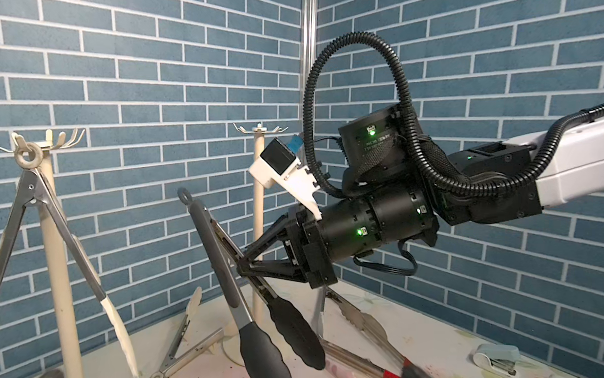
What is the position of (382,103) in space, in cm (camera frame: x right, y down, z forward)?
(19.4, -20.5, 92.1)

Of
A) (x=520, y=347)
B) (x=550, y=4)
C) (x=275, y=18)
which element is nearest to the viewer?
(x=550, y=4)

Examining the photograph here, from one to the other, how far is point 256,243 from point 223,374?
1.161ft

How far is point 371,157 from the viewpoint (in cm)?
33.5

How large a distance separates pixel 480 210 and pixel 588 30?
55.2cm

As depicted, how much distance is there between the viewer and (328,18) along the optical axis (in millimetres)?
973

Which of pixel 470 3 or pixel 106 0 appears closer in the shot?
pixel 106 0

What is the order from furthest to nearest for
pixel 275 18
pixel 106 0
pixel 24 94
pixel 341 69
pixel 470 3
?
pixel 341 69 → pixel 275 18 → pixel 470 3 → pixel 106 0 → pixel 24 94

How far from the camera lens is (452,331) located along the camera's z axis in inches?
31.57

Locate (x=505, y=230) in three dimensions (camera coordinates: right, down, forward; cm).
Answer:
(41.0, 8.1, 81.1)

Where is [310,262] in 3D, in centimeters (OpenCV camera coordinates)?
(0.5, 6.7, 33.5)

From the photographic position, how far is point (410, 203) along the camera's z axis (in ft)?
1.127

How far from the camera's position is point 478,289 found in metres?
0.864

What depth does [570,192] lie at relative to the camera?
1.117 feet

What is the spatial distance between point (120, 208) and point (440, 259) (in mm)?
758

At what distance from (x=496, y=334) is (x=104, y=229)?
88.0 cm

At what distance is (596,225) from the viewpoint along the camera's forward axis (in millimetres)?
727

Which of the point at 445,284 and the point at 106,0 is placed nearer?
the point at 106,0

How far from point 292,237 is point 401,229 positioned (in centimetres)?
10.3

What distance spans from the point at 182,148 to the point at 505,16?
70.4 centimetres

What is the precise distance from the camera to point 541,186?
13.25 inches

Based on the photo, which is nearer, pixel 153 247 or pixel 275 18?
pixel 153 247

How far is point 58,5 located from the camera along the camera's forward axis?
0.500m
